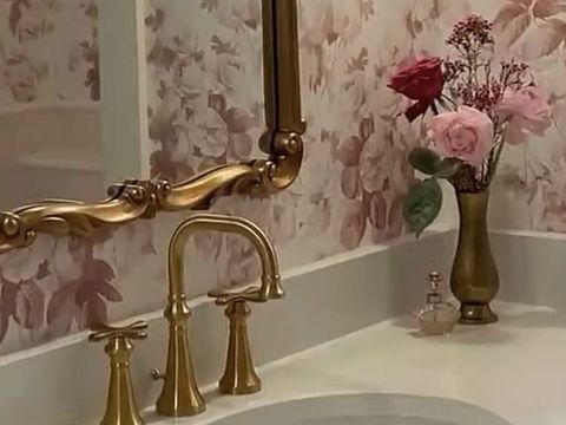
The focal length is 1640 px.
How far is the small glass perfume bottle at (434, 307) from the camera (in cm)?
218.2
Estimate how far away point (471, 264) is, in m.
2.25
